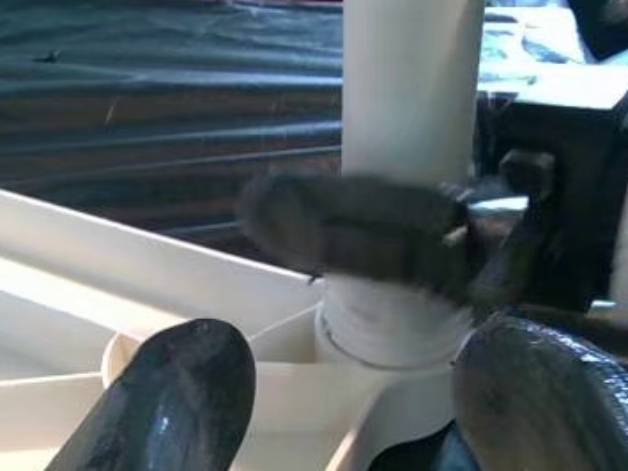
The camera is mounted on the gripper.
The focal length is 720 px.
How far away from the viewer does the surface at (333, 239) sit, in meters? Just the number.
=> 0.180
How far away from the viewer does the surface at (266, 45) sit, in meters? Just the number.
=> 0.488
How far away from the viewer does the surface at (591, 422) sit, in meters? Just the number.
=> 0.067
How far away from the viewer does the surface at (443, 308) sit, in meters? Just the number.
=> 0.193
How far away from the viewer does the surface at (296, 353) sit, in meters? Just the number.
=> 0.215
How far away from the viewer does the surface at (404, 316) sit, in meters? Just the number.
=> 0.193
